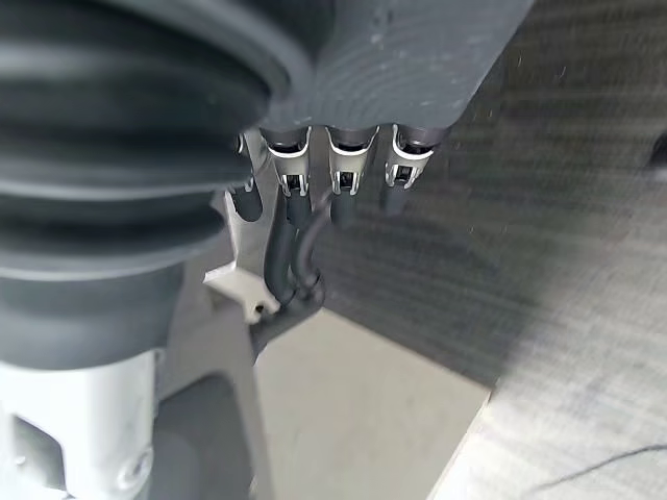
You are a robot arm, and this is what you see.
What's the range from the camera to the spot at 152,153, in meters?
0.048 meters.
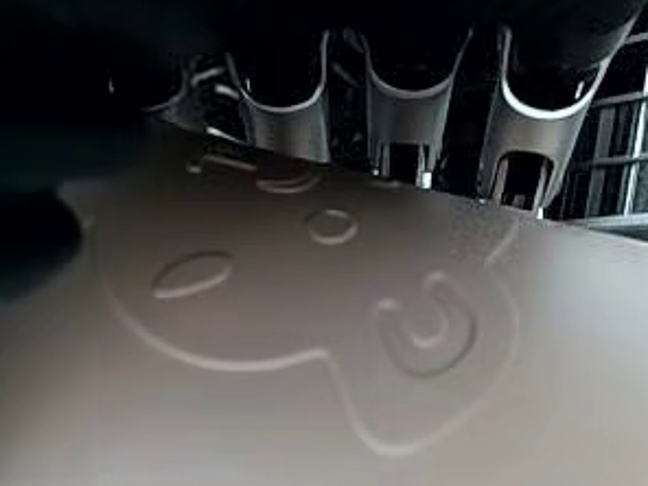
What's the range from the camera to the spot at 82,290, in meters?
0.079 meters.
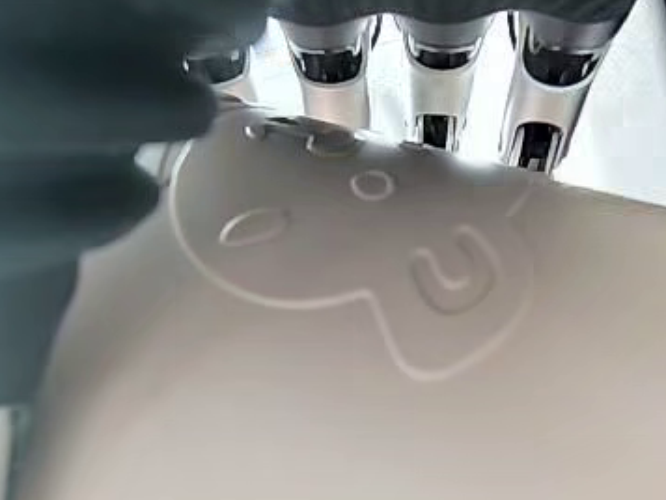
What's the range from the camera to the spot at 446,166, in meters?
0.091 meters.
